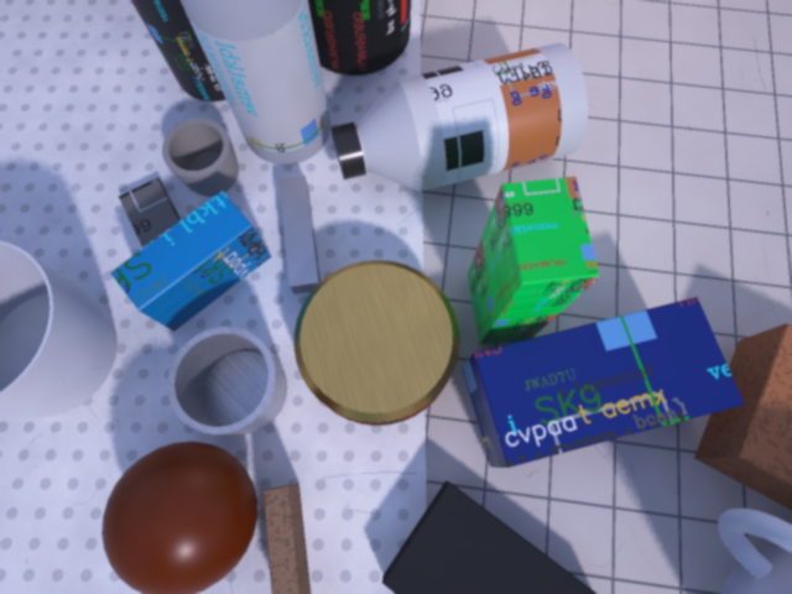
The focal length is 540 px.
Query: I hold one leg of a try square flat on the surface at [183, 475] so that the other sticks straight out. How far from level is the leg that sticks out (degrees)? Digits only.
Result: 53
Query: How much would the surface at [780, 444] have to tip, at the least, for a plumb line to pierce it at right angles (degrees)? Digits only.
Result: 0
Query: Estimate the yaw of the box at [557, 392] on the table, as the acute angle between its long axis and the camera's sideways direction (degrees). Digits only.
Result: 14
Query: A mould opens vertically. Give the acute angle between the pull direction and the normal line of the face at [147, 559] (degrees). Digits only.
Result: 23
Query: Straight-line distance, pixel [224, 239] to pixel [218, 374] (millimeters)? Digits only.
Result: 76
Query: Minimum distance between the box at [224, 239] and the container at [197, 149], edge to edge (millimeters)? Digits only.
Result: 24
